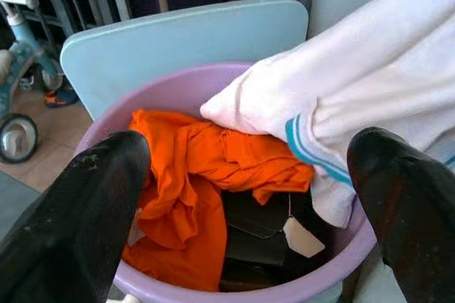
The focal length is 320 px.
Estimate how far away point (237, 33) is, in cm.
49.4
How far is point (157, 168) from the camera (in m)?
0.354
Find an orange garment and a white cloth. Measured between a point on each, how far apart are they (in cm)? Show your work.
Orange garment: at (198, 157), depth ≈ 41.2 cm
White cloth: at (396, 67), depth ≈ 25.3 cm
Offset in the image plane ≈ 19.1 cm
Depth offset = 41.2 − 25.3 = 15.9 cm
Straight-line distance = √(offset in the image plane² + depth offset²) = √(19.1² + 15.9²) = 24.9 cm
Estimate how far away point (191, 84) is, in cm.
46.2
